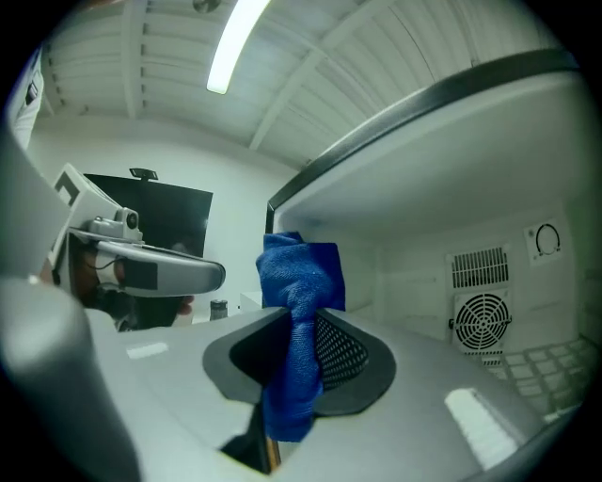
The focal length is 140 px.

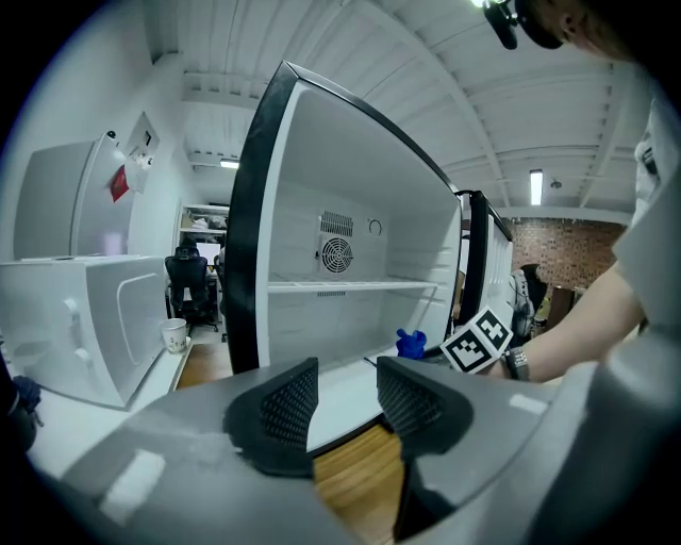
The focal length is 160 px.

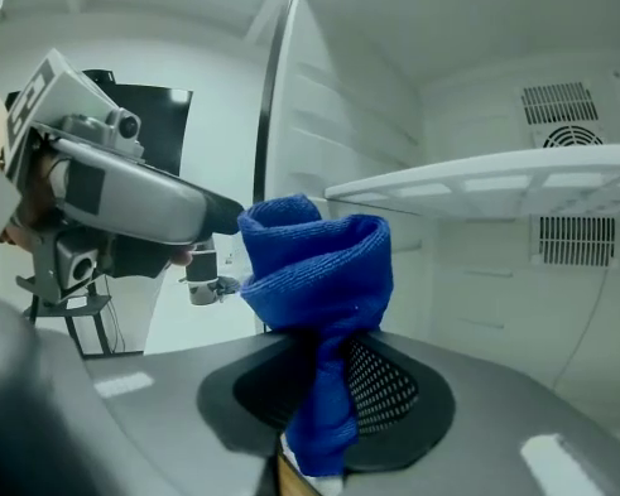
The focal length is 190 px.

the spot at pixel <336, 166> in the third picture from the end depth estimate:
8.5 cm.
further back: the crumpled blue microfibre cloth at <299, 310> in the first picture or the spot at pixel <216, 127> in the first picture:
The spot at pixel <216, 127> in the first picture.
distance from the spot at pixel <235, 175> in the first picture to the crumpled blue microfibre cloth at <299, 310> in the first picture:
186.9 cm.
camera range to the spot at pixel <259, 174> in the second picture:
9.2 cm.
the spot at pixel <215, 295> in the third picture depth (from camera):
56.3 cm.
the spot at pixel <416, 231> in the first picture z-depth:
18.5 cm.
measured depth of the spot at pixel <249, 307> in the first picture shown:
57.6 cm.
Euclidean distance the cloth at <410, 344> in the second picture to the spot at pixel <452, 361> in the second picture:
12.1 cm.
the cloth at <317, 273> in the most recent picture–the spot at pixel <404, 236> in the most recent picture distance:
13.7 cm.
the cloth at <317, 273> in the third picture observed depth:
7.9 cm.
